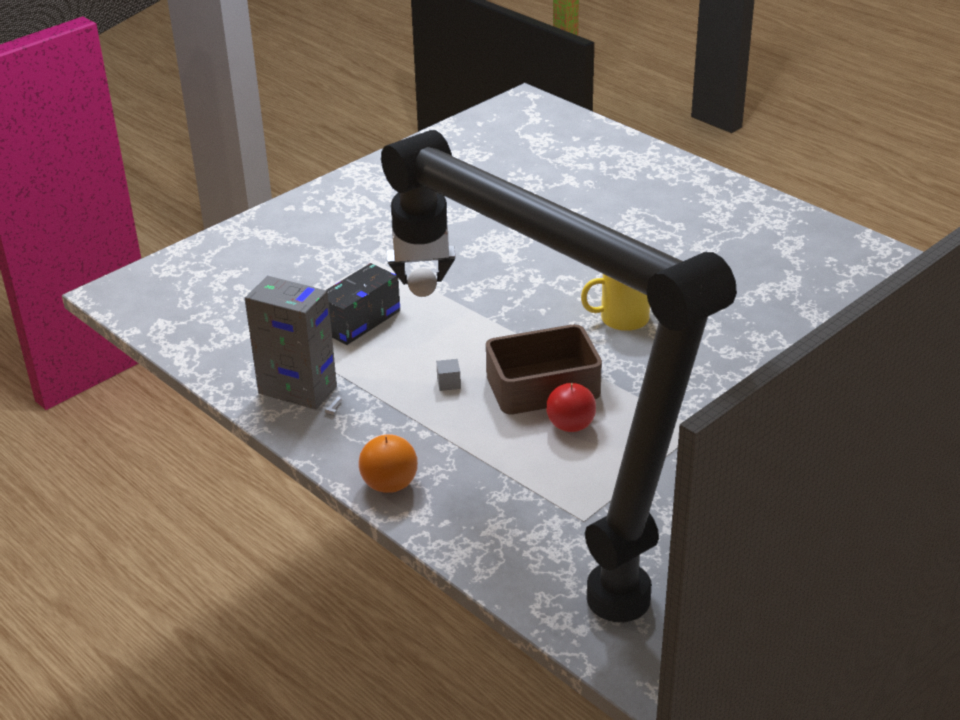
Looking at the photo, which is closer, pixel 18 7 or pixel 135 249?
pixel 135 249

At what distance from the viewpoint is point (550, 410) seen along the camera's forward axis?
6.705 feet

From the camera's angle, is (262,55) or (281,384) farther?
(262,55)

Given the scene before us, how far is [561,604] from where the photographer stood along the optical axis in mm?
1798

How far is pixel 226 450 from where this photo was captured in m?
3.473

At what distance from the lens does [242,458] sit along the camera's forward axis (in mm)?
3448

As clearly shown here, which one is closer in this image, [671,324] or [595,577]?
[671,324]

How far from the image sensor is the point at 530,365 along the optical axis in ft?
7.199

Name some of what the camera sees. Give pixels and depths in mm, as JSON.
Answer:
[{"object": "bin", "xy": [540, 366], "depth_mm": 2192}, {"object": "cube", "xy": [448, 374], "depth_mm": 2137}]

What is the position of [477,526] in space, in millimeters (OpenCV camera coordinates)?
(-3, 223, 1915)

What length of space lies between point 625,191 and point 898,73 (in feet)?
9.224

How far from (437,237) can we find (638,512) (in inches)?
17.26

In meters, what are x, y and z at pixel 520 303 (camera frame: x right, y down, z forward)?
(0.066, -0.092, 2.338)

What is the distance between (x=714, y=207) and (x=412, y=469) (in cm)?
91.3

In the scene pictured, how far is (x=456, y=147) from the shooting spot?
2773 millimetres

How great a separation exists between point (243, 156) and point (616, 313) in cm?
189.9

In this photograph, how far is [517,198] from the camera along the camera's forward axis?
1599 mm

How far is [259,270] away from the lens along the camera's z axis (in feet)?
7.990
